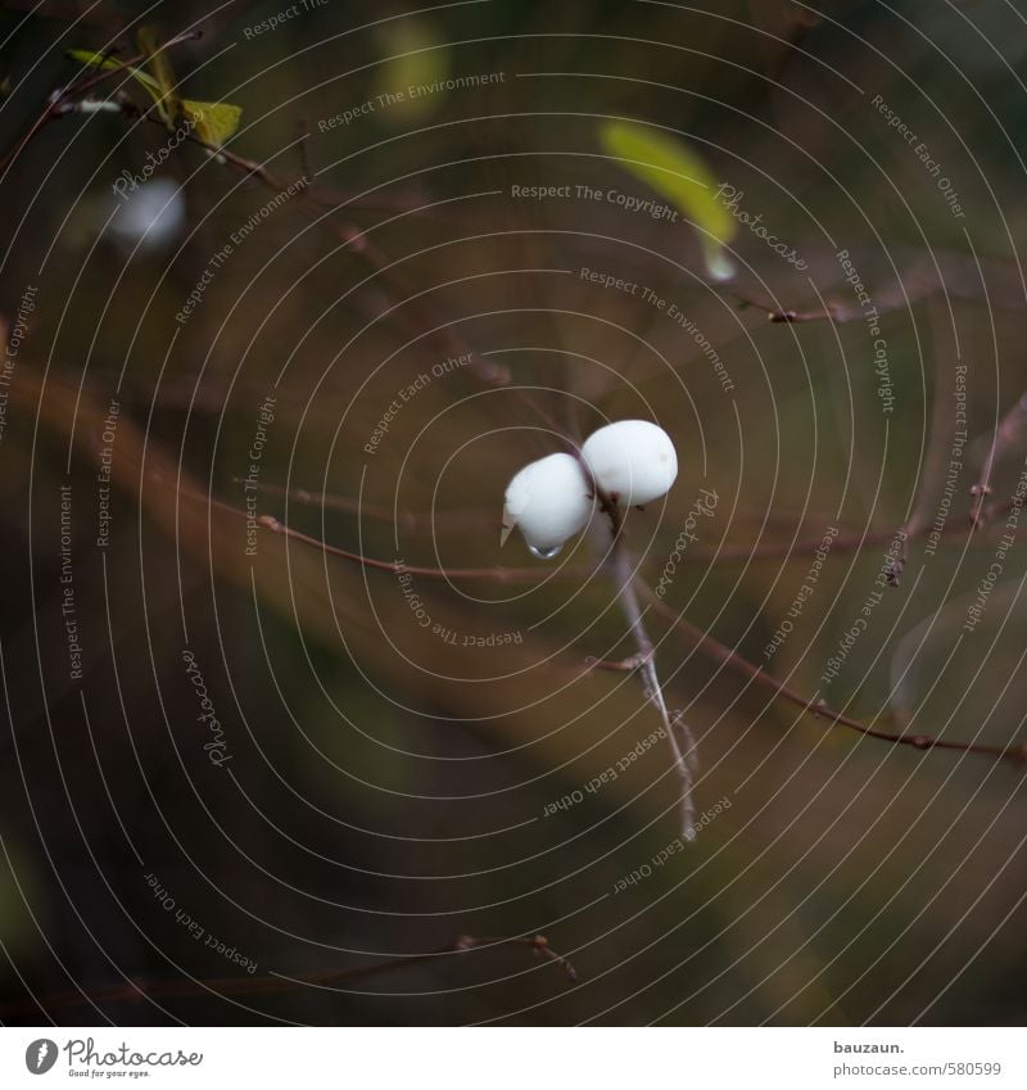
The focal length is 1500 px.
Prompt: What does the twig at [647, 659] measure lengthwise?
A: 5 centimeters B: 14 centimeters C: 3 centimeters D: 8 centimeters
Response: A

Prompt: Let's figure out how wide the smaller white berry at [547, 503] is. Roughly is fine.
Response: 1 centimeter

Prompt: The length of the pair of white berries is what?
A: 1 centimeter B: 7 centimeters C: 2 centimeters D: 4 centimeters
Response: C

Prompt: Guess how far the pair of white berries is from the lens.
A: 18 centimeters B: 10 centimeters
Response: A

